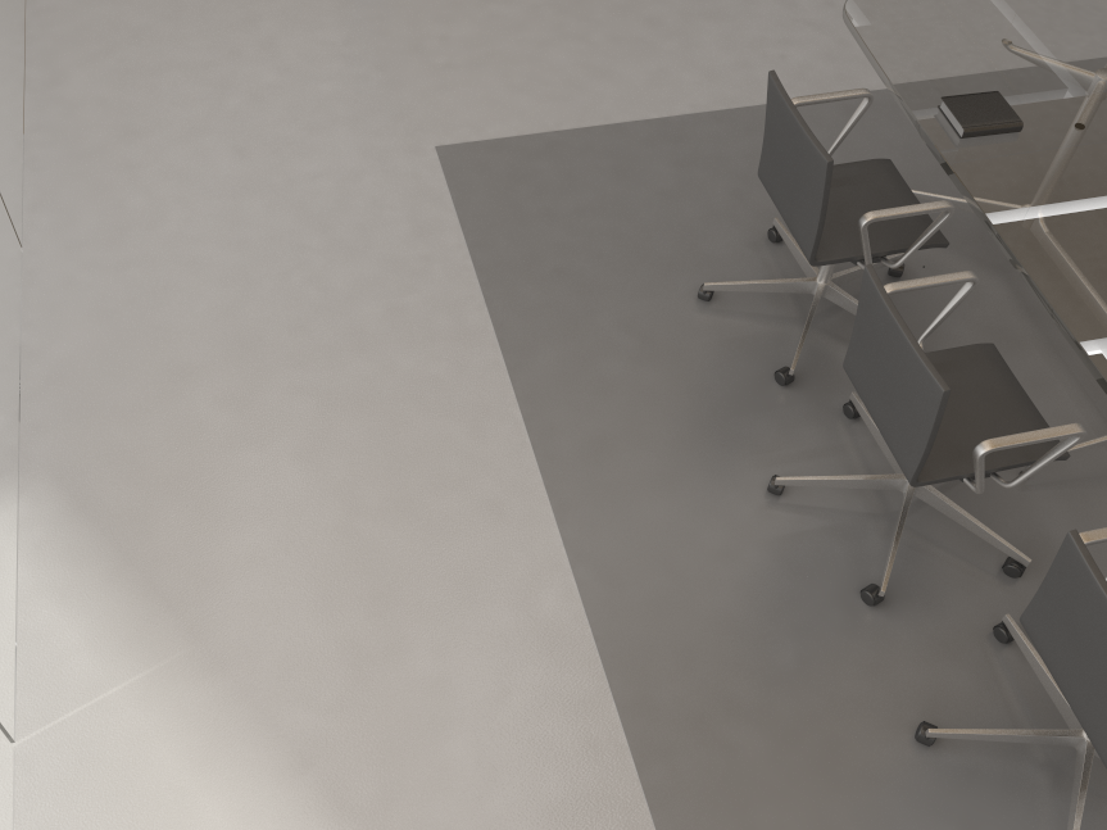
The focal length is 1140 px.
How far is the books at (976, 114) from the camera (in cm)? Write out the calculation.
Endpoints: (944, 118), (1014, 110)
Actual size ~ 20.1 cm
Size in the image = sqrt((1014 - 944)**2 + (118 - 110)**2) = 70 px
Depth = focal length * actual size / size in the image = 1140 * 20.1 / 70 = 327.3 cm
